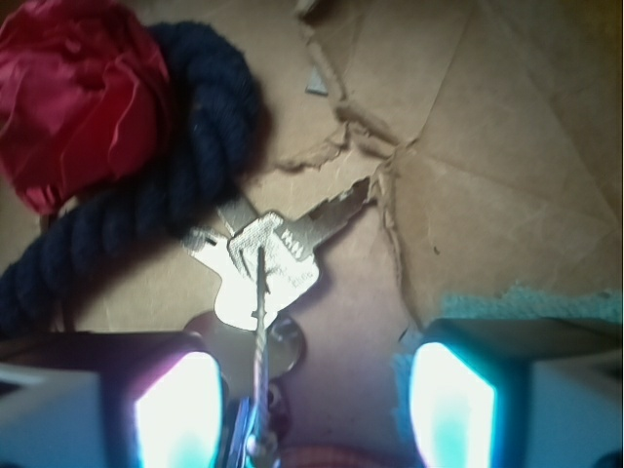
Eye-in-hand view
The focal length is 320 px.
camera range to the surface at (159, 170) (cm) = 8.3
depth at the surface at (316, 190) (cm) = 9.4
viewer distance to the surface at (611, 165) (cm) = 7.6
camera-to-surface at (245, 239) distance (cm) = 9.3
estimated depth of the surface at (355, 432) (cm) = 8.1
